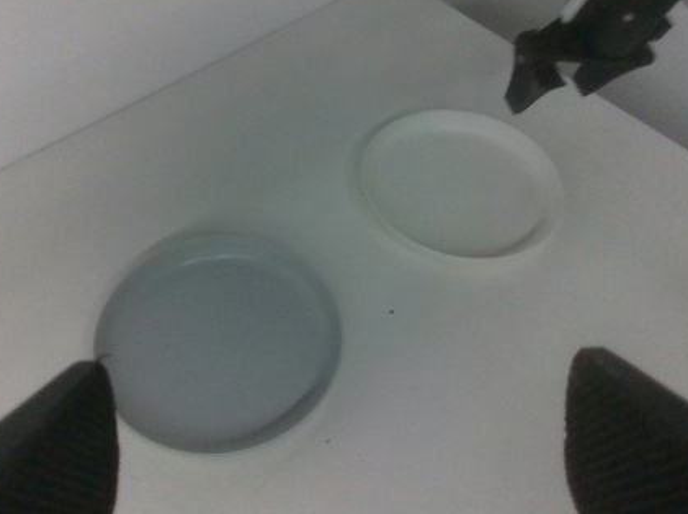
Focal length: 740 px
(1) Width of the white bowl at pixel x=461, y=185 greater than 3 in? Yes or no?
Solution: Yes
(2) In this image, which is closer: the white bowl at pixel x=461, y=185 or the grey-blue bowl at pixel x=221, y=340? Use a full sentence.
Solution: Between the white bowl at pixel x=461, y=185 and the grey-blue bowl at pixel x=221, y=340, the one closer to the camera is the grey-blue bowl.
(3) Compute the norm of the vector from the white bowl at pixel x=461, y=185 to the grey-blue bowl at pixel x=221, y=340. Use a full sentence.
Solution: The vector from the white bowl at pixel x=461, y=185 to the grey-blue bowl at pixel x=221, y=340 has a length of 0.269 m.
